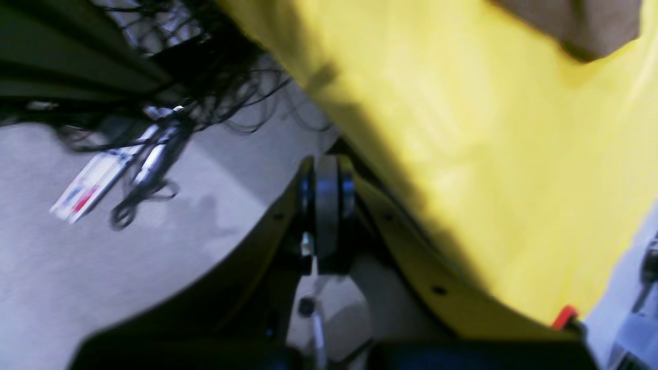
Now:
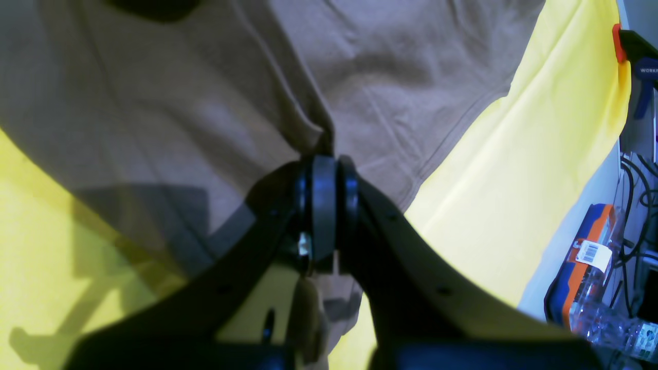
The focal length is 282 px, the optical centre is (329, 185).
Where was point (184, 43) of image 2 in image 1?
out of view
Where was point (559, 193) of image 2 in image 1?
out of view
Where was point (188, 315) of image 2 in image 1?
on the gripper
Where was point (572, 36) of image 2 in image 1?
out of view
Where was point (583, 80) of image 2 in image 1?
out of view
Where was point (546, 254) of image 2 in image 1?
out of view
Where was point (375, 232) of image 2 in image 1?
on the gripper
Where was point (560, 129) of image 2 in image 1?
out of view
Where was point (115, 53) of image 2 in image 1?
out of view
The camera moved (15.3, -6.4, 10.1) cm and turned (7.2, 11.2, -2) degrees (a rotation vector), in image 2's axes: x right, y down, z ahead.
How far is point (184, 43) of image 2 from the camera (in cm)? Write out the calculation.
Same point in image 1: out of view, so can't triangulate
Depth by eye ≈ 10.8 cm
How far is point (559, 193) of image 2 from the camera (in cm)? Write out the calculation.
Same point in image 1: out of view, so can't triangulate
Depth by eye ≈ 35.3 cm
